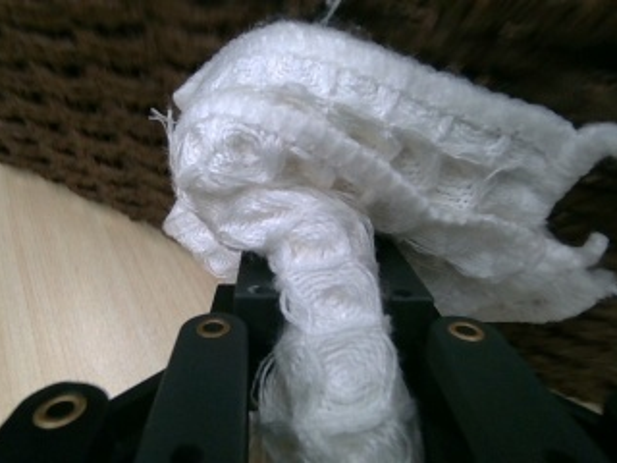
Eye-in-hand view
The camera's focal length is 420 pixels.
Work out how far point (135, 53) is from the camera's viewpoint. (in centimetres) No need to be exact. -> approximately 9 centimetres
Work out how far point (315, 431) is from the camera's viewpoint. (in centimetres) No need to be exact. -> approximately 6 centimetres
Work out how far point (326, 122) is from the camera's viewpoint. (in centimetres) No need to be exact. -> approximately 7 centimetres
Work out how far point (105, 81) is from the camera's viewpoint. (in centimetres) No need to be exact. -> approximately 11 centimetres
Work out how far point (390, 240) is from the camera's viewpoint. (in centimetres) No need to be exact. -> approximately 10 centimetres
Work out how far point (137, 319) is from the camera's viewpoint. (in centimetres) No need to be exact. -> approximately 16 centimetres
